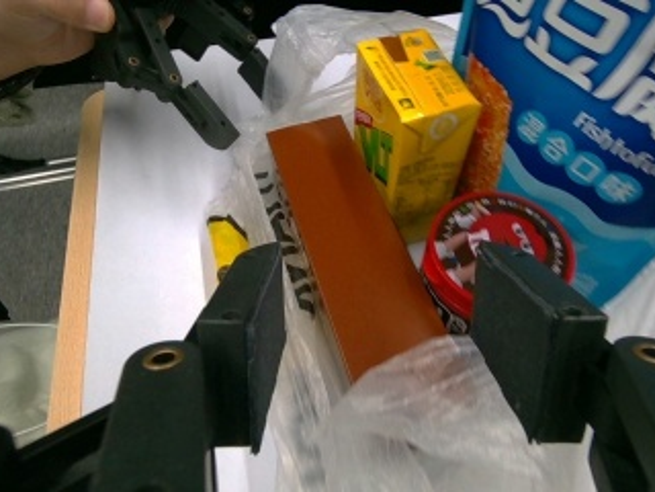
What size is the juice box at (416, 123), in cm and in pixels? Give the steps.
Physical size ≈ 11.7 cm
Edge pixels: (413, 241), (420, 30)
Size in pixels = √((420 - 413)² + (241 - 30)²) = 211 px
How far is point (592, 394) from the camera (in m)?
0.071
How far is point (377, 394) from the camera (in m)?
0.180
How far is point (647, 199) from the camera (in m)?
0.178
